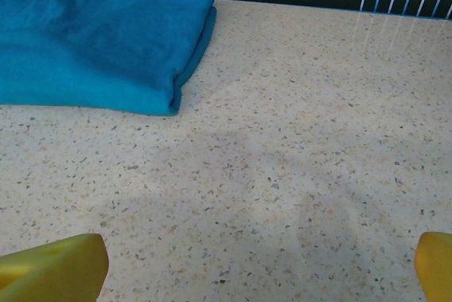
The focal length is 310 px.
How far forward of the tool tip is the fabric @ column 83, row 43, along the tool axis, in millimetres?

213 mm

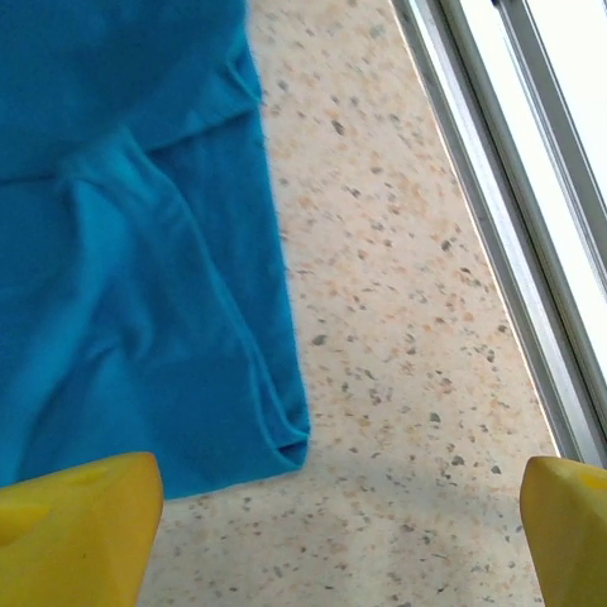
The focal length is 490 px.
How far forward of the tool tip is the blue fabric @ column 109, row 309, along the tool axis, in millimetres?

91 mm

